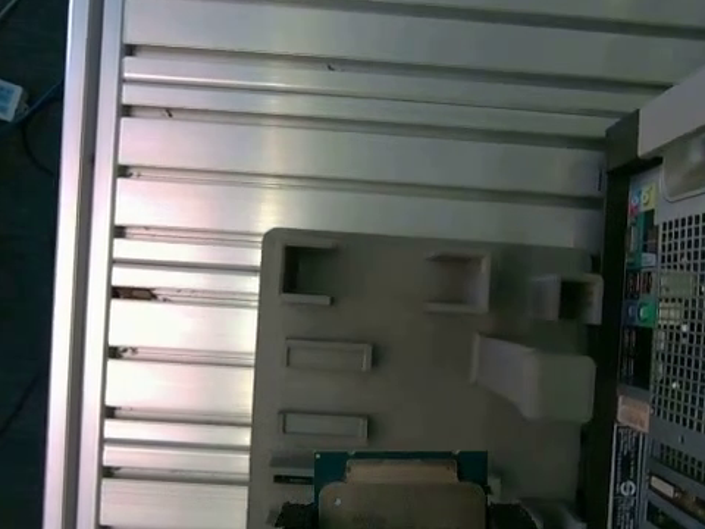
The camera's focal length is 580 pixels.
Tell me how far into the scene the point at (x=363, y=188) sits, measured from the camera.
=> 15 inches
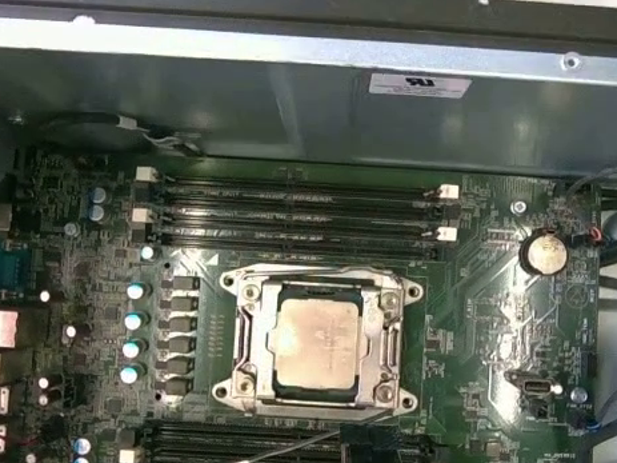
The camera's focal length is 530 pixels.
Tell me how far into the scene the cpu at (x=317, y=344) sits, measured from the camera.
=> 10 inches
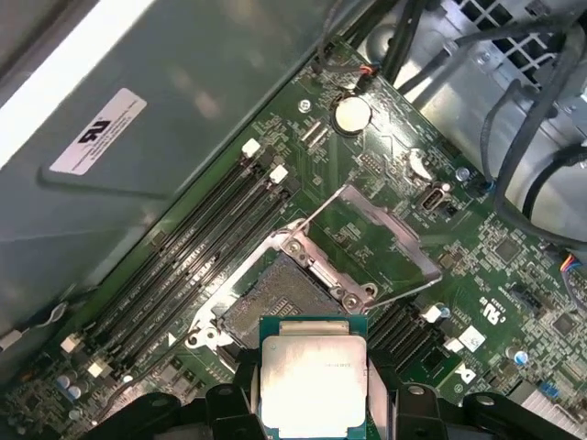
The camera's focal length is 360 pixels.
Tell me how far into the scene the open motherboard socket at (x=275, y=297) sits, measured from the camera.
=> 8 inches
